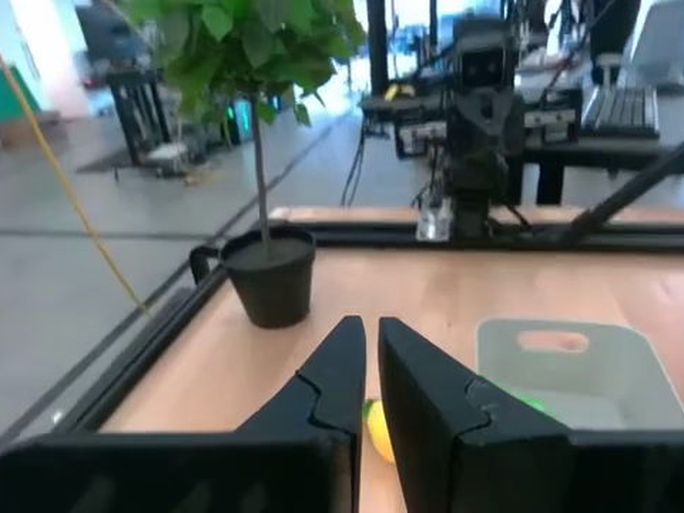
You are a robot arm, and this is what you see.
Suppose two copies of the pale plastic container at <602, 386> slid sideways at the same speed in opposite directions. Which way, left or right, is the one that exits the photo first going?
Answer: right
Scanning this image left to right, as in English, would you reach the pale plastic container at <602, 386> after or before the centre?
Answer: after
